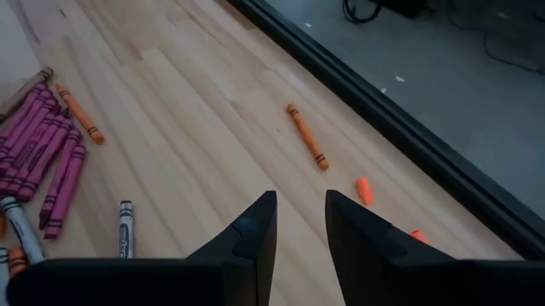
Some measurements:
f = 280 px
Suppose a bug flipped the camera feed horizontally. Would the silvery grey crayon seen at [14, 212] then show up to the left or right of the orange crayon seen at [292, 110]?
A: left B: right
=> B
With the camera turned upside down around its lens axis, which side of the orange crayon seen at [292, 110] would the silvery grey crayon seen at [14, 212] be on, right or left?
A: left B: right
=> B
